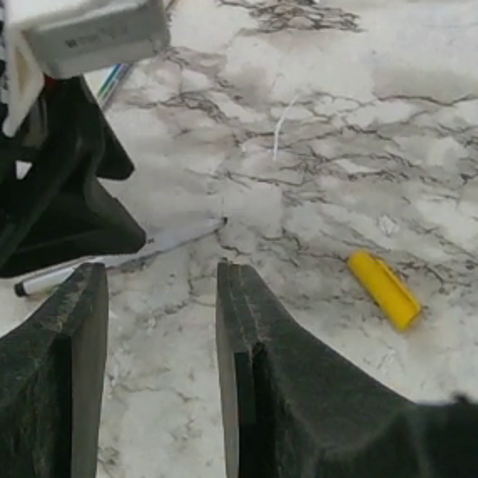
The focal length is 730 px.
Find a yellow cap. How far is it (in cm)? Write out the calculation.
Pixel: (401, 308)
Edge pixels: (355, 254), (413, 320)
Span in the image = sqrt((413 - 355)^2 + (320 - 254)^2) = 88 px
Physical span: about 4.0 cm
Depth = focal length * physical span / span in the image = 730 * 4.0 / 88 = 33.2 cm
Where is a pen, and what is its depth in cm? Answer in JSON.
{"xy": [164, 241], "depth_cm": 39.6}
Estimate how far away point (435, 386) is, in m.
0.314
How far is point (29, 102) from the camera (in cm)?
23.7
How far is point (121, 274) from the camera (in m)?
0.398
